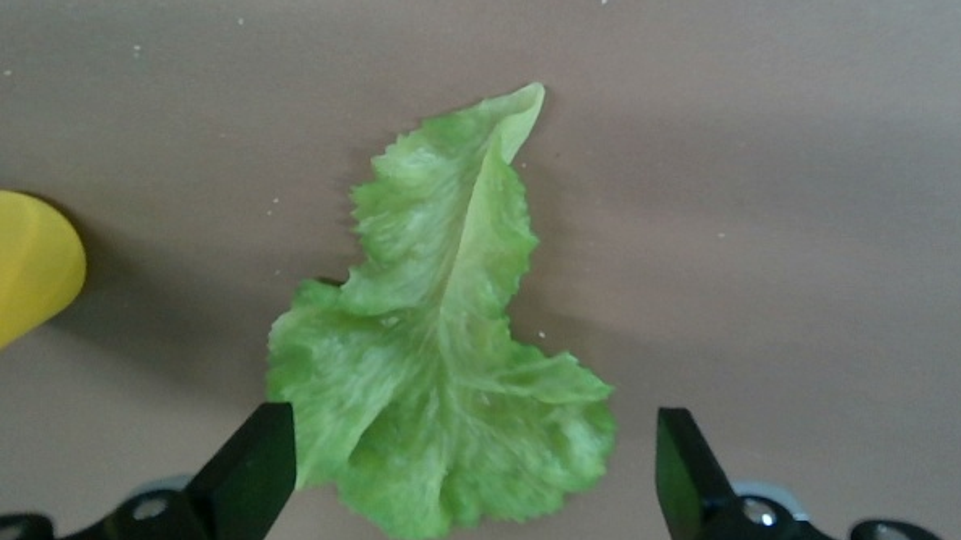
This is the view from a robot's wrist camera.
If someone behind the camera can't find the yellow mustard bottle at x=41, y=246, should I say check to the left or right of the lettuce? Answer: Left.
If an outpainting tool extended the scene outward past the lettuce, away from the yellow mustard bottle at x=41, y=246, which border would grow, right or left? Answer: Right.
